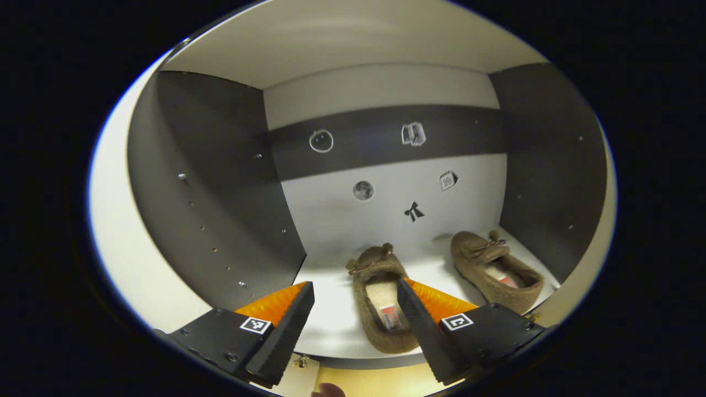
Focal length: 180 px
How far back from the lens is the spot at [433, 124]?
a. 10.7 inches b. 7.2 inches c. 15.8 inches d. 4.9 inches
a.
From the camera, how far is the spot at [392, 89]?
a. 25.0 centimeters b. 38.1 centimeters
a.
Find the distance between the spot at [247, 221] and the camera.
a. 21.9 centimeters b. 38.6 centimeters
a.
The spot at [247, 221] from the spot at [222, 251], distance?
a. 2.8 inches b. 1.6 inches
a.
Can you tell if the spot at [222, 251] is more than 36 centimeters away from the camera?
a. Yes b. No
b.
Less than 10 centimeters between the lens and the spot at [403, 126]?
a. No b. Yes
a.
